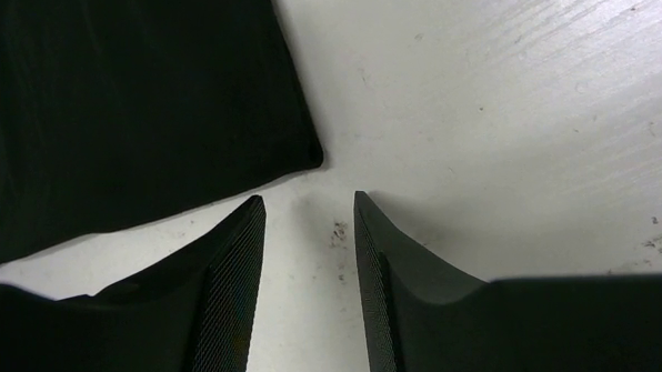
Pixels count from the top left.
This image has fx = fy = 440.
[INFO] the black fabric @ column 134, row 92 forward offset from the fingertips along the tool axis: 82 mm
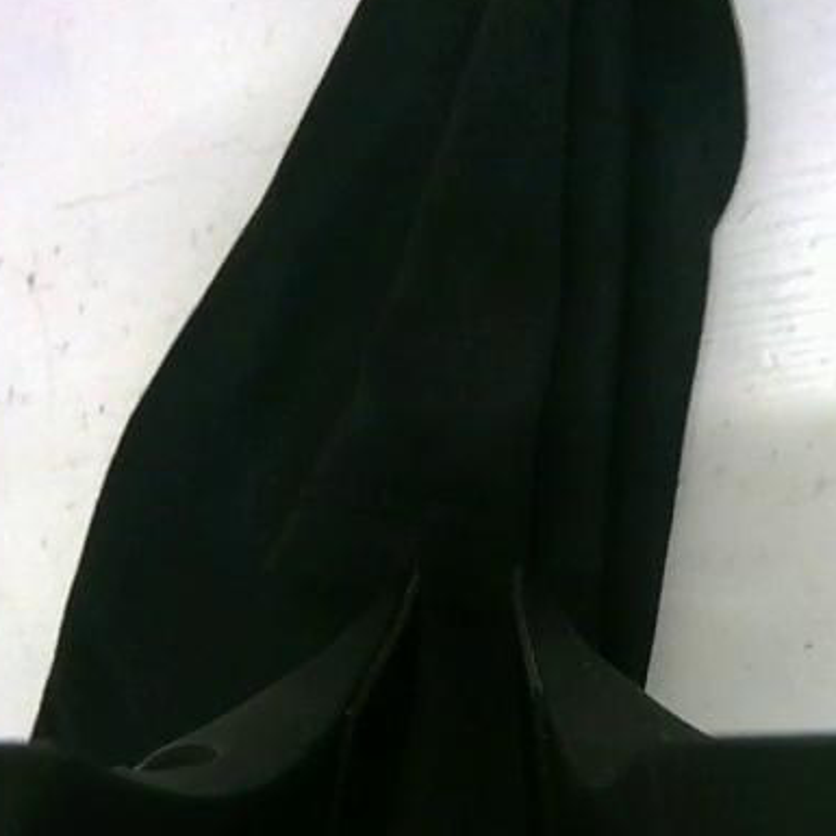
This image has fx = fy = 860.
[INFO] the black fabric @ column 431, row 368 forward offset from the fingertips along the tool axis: 43 mm
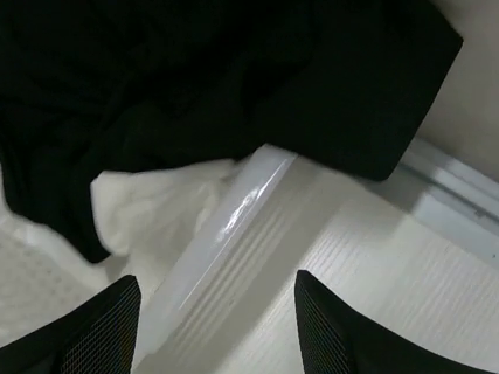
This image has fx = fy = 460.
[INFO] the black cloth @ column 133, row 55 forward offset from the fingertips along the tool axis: 155 mm
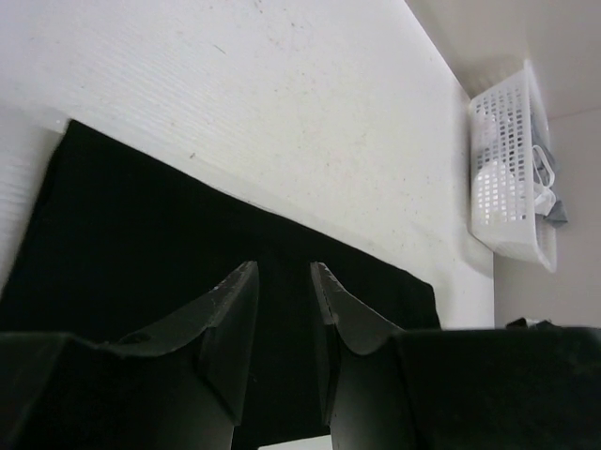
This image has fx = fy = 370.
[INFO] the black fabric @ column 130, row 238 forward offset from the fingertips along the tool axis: 44 mm
